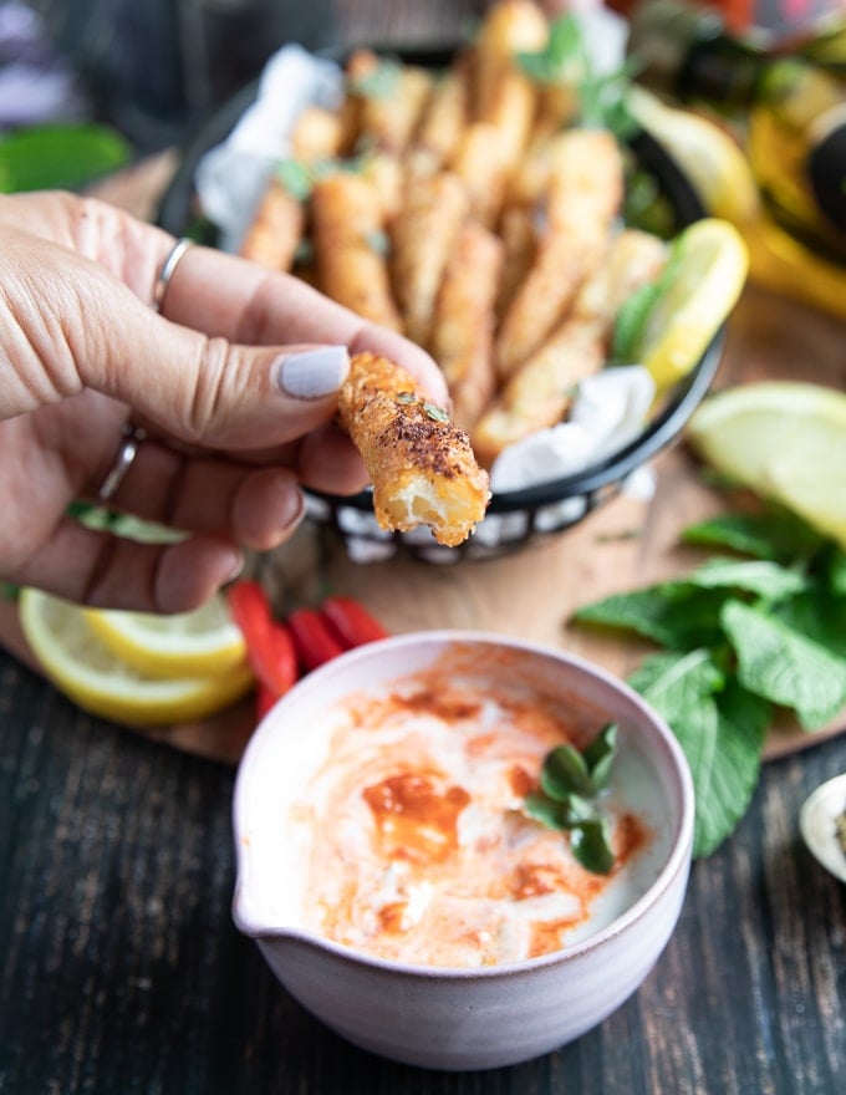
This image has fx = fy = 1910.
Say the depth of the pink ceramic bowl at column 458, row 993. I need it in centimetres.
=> 44.3 cm
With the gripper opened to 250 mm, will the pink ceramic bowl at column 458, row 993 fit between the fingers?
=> yes
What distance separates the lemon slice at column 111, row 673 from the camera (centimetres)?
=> 57.4 cm
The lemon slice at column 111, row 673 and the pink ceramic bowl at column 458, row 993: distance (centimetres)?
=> 17.8 cm
